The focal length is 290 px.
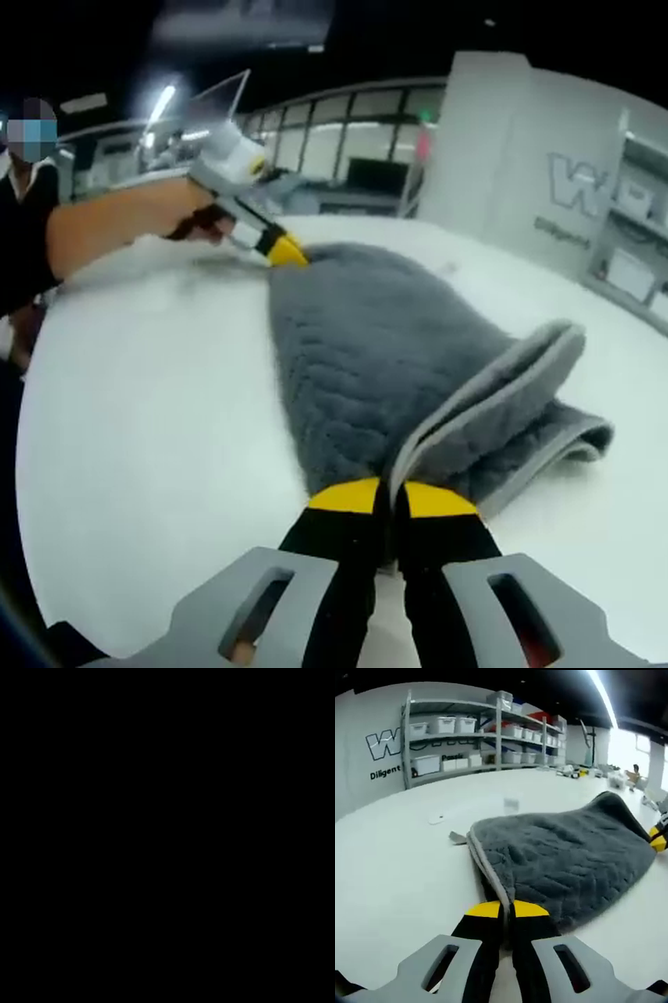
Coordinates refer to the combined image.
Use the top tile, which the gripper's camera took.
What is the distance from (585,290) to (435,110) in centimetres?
337.9

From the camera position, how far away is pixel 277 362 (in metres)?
0.200

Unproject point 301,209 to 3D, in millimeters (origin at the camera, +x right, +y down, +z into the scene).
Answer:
(-292, -1004, 2244)

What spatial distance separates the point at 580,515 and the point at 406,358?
0.146m

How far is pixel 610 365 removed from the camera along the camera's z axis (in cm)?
25.5

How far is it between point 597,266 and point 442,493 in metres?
2.474

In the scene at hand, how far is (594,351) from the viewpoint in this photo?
28.3 centimetres

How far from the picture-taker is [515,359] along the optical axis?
0.389ft

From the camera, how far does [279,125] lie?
15.332 feet

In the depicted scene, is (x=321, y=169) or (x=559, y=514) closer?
(x=559, y=514)

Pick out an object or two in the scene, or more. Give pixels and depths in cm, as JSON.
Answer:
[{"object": "towel", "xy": [365, 348], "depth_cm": 17.9}]

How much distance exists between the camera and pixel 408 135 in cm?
311.5

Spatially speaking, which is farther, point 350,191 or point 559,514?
point 350,191

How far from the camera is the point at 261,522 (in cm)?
10.5

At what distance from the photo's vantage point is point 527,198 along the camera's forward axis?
1.966 metres

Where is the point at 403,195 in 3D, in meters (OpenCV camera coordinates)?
(0.619, -1.349, 2.580)

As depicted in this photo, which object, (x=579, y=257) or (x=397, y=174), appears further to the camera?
(x=397, y=174)

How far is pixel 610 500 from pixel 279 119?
6398 mm
